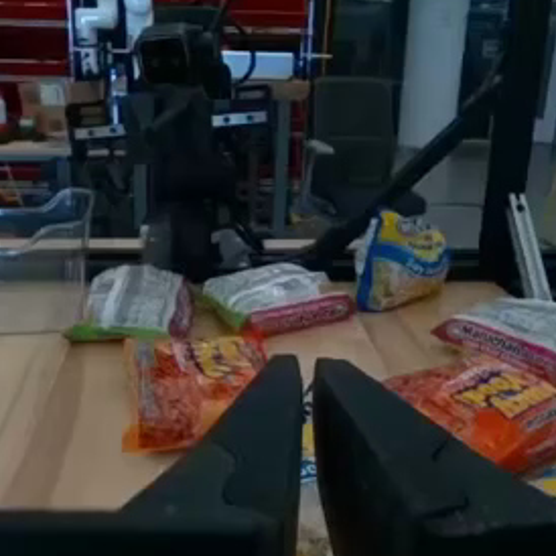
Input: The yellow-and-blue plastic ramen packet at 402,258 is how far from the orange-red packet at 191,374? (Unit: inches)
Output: That's roughly 12.0in.
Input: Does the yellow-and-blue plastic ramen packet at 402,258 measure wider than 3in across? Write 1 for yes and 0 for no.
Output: 1
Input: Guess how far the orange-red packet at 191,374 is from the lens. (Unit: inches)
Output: Estimated at 19.3in.
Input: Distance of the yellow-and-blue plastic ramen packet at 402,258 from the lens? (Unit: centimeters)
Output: The yellow-and-blue plastic ramen packet at 402,258 sits about 69.7cm away.
